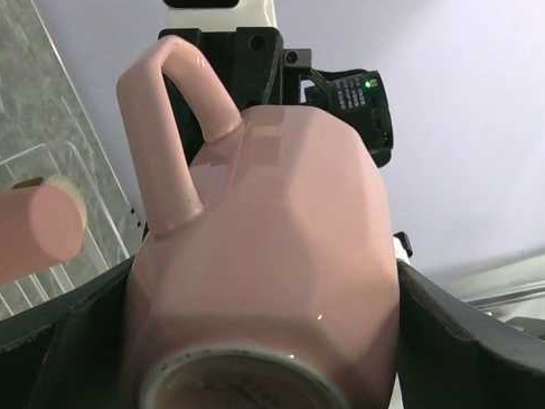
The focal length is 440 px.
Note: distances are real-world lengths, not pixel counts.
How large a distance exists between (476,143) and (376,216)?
77.8 centimetres

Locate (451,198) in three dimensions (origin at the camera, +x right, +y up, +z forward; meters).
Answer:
(0.356, 0.011, 0.856)

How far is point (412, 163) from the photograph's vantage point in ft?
2.723

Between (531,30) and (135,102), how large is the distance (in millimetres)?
801

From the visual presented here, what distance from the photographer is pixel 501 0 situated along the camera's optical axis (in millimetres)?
695

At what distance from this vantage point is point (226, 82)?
215mm

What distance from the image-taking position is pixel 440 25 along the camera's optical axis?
718 mm

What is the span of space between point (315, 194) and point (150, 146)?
0.143ft

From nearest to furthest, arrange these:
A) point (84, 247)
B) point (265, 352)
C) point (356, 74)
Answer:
point (265, 352)
point (356, 74)
point (84, 247)

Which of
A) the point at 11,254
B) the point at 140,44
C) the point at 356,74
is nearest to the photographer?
the point at 356,74

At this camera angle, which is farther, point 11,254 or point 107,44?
point 107,44

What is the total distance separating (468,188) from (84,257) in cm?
69.8

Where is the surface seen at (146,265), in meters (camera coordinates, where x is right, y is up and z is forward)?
(-0.031, -0.015, 0.107)

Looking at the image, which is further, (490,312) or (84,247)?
(490,312)

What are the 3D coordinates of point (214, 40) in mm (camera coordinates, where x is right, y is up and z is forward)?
(-29, 81, 220)

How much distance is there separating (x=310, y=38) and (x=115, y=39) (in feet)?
1.082

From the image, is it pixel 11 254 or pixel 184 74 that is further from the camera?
pixel 11 254

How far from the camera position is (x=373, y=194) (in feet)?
0.423

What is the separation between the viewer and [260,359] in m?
0.086

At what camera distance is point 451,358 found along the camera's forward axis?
0.282 ft

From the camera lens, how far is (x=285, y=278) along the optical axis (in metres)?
0.093

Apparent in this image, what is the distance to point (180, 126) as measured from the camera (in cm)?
19.1

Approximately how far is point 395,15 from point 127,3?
441mm
